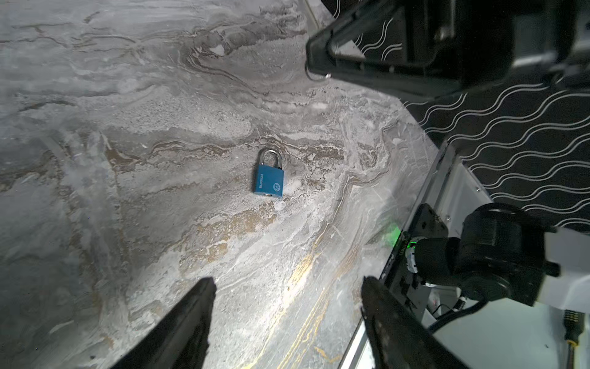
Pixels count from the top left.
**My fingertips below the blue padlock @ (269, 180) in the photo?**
yes

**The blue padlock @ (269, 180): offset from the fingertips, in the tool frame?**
2.4 cm to the left; 4.0 cm down; 17.2 cm forward

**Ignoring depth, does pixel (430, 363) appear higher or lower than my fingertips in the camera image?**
lower

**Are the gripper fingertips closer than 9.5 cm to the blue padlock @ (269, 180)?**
no

